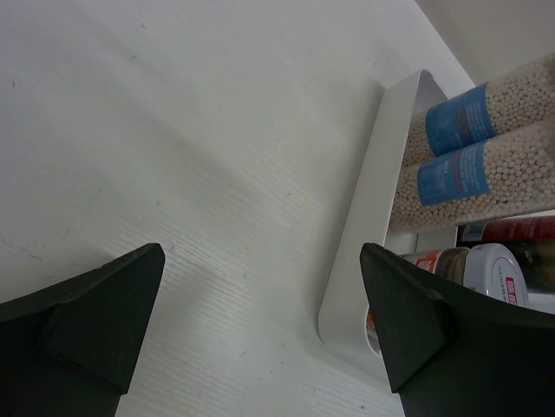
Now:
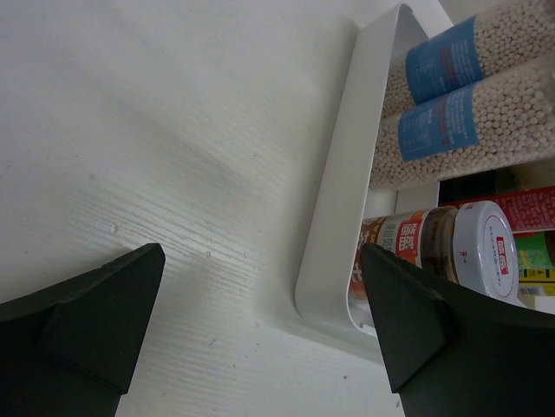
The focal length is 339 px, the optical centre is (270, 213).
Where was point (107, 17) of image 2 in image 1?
[179, 81]
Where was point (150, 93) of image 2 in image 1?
[207, 139]
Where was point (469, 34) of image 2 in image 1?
[482, 98]
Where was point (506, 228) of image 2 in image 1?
[516, 270]
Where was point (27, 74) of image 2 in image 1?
[119, 123]
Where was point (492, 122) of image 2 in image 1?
[502, 174]
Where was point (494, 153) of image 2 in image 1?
[505, 202]
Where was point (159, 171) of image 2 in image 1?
[209, 202]
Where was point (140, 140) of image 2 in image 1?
[197, 176]
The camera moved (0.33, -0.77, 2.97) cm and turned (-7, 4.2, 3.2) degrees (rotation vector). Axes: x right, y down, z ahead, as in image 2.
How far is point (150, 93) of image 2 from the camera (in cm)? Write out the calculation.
Same point in image 1: (207, 139)
Lens distortion: small
Without the rotation = (207, 139) rotated by (7, -4.2, -3.2) degrees = (173, 97)
Shift in x = 173 - 150 = 23 px
Pixels from centre = 173 - 270 = -97 px
Depth = (focal length * move right - pixels from centre * move ahead) / shift = (339 * 0.33 - (-97) * 2.97) / 23 = (111.87 - (-288.09)) / 23 = 399.96 / 23 = 17.4 cm
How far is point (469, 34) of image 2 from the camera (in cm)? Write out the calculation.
Same point in image 1: (482, 98)
Lens distortion: small
Without the rotation = (482, 98) rotated by (7, -4.2, -3.2) degrees = (451, 44)
Shift in x = 451 - 469 = -18 px
Pixels from centre = 451 - 270 = 181 px
Depth = (focal length * move right - pixels from centre * move ahead) / shift = (339 * 0.33 - 181 * 2.97) / (-18) = (111.87 - 537.57) / (-18) = -425.7 / (-18) = 23.6 cm
